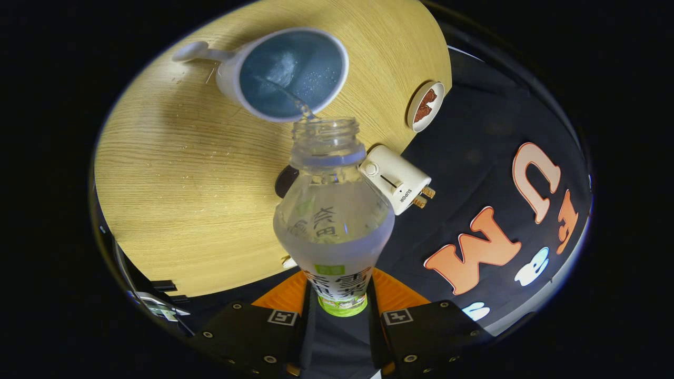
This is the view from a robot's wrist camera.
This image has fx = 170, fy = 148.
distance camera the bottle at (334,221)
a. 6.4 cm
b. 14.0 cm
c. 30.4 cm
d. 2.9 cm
a. 6.4 cm
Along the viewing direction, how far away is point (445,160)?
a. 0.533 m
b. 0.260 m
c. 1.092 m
a. 0.533 m
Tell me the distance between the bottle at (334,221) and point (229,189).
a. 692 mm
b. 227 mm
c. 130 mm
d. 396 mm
b. 227 mm
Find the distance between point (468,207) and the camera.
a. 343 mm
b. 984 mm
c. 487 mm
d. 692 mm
c. 487 mm
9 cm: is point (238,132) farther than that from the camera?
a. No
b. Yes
b. Yes
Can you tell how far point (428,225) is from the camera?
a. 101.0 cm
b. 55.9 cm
b. 55.9 cm
